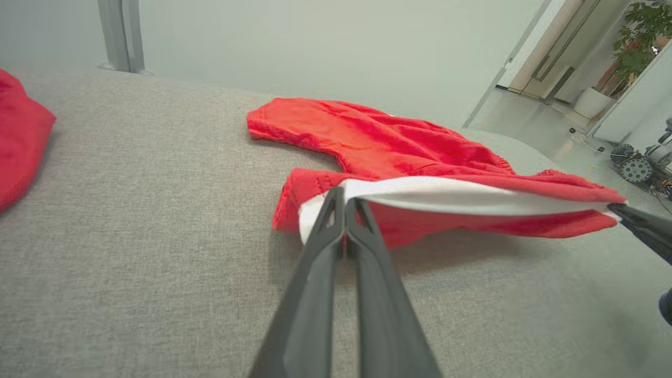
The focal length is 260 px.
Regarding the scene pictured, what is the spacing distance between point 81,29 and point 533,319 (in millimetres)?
778

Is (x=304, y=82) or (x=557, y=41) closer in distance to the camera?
(x=304, y=82)

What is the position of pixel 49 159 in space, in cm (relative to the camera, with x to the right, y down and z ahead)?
(-19.0, -1.5, 16.0)

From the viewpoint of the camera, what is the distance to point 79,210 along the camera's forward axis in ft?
0.467

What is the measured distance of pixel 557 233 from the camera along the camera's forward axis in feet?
0.696

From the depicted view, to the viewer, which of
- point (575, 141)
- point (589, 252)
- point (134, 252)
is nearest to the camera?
point (134, 252)

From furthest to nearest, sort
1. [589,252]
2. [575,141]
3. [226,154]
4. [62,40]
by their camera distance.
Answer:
[575,141]
[62,40]
[589,252]
[226,154]

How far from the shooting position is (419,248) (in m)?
0.201

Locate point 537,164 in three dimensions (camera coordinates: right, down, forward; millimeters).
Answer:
(390, -34, 485)

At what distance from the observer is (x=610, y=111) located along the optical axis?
88.78 inches

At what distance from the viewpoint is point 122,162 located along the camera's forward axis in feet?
0.577

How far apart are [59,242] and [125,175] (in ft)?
0.183

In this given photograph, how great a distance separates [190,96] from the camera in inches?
10.79

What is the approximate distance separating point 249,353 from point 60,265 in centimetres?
10.5

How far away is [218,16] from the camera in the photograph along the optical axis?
0.499 m

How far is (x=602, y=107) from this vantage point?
9.937 ft

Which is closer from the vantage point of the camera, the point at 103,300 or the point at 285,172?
the point at 103,300

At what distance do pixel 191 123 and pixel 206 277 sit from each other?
0.156 m

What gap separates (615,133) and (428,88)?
2.970m

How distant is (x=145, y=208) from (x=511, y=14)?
0.877m

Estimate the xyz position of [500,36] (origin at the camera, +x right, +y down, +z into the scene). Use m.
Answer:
(0.445, -0.395, 0.675)

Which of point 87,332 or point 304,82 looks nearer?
point 87,332

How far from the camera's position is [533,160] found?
503mm
